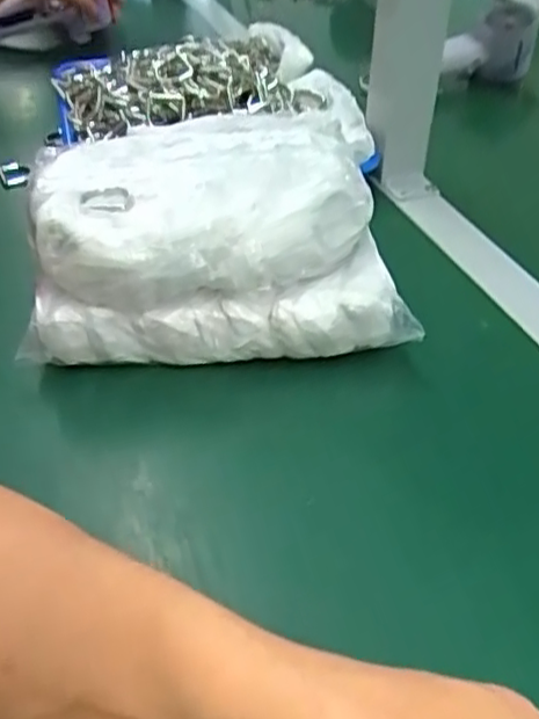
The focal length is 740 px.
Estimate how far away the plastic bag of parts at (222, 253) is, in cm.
48.9
